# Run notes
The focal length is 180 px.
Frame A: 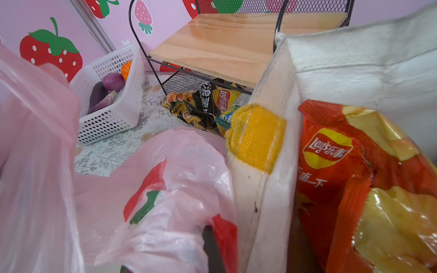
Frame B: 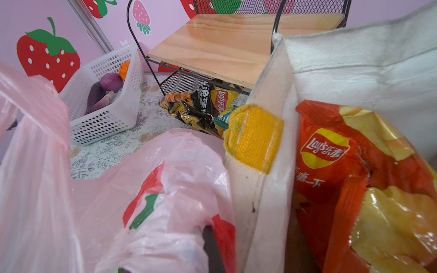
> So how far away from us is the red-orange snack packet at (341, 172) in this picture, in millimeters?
170 mm
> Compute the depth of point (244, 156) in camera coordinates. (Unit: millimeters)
117 mm
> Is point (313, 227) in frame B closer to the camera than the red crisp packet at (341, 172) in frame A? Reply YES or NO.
NO
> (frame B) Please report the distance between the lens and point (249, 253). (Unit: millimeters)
106 mm
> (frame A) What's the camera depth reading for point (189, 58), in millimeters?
288 mm
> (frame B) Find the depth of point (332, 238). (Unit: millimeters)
131 mm
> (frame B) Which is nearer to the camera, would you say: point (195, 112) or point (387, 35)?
Point (387, 35)
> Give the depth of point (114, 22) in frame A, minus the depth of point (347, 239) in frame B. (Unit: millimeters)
487 mm
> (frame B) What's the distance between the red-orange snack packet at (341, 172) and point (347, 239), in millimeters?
62 mm
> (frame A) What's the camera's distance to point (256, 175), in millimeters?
117 mm
